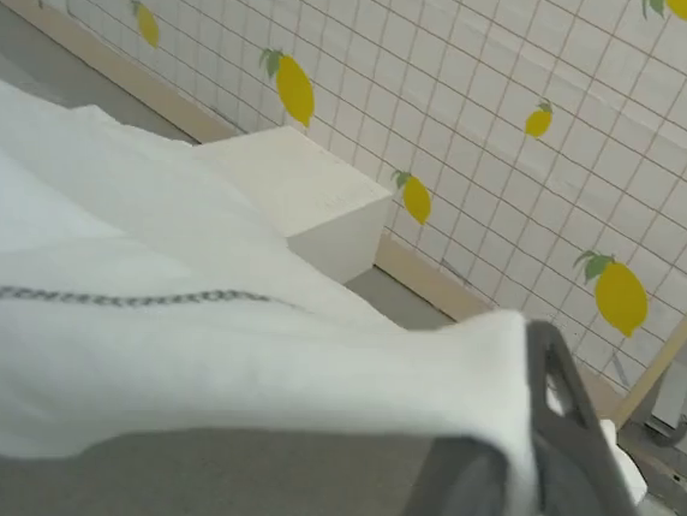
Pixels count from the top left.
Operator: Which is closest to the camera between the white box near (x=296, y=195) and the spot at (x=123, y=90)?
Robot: Should be the white box near (x=296, y=195).
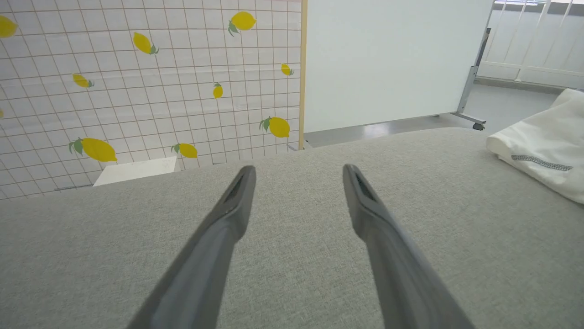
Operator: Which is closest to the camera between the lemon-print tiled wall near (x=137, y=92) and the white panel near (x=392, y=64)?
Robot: Should be the lemon-print tiled wall.
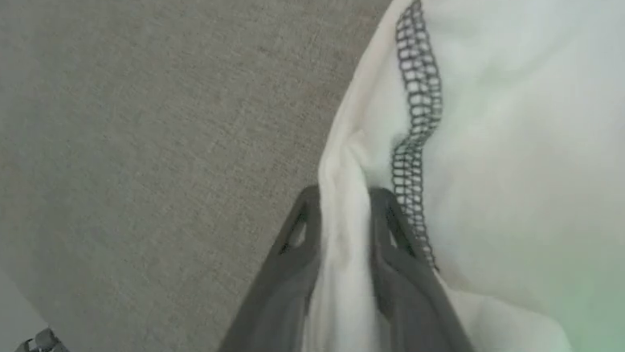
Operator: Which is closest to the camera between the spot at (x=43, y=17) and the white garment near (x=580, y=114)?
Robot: Should be the white garment near (x=580, y=114).
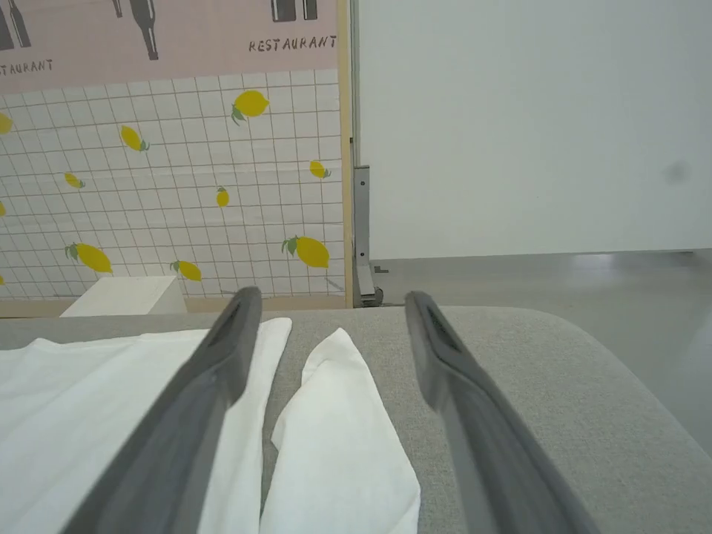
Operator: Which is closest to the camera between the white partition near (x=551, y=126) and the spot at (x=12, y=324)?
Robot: Should be the spot at (x=12, y=324).
